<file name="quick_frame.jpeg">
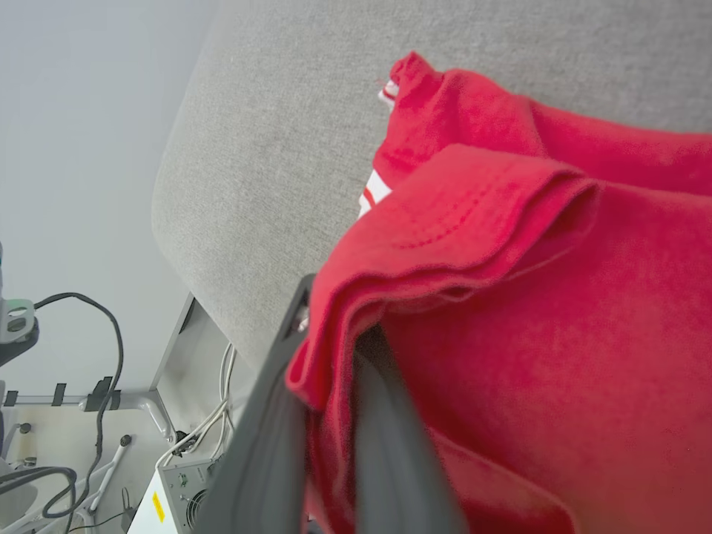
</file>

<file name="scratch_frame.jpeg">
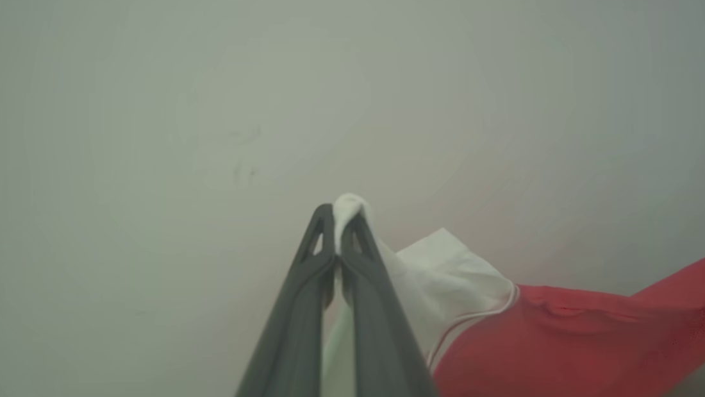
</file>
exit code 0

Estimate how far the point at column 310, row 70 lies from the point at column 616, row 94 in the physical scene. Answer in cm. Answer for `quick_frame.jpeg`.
18.5
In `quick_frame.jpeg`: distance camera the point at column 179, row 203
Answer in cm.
36.9
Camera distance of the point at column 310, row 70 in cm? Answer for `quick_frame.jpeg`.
24.4
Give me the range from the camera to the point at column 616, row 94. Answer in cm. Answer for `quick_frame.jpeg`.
12.4
